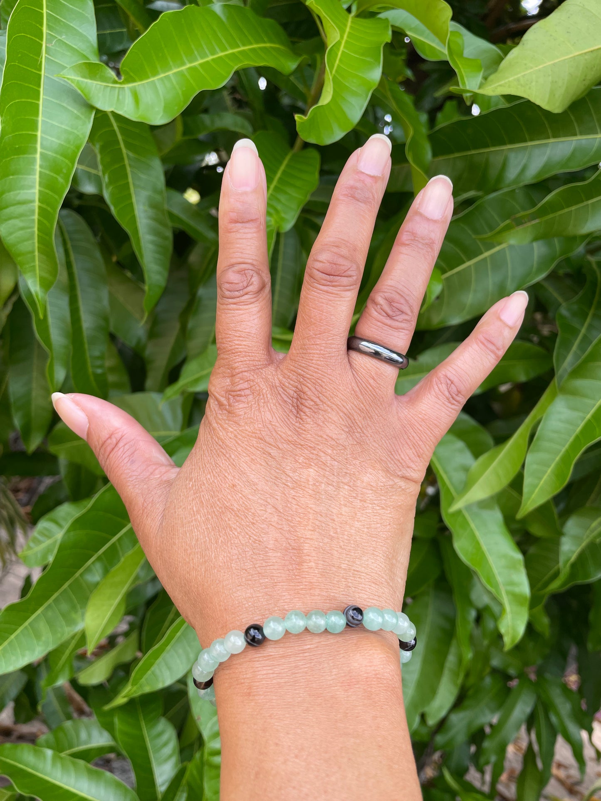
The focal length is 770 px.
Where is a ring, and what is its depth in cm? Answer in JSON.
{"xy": [377, 351], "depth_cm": 29.0}
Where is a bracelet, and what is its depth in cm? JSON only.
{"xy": [296, 627], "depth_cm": 25.5}
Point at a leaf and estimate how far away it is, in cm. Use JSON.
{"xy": [483, 540], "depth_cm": 38.3}
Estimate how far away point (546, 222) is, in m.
0.341
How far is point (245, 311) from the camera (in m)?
0.285
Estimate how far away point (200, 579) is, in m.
0.277
